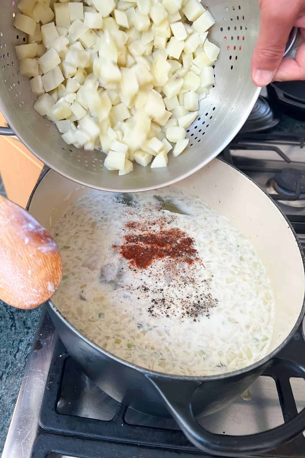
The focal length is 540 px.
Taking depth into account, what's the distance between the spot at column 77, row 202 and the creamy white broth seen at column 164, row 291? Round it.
14 cm
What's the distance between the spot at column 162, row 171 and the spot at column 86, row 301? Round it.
13 cm
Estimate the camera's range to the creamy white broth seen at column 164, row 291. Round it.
49 cm
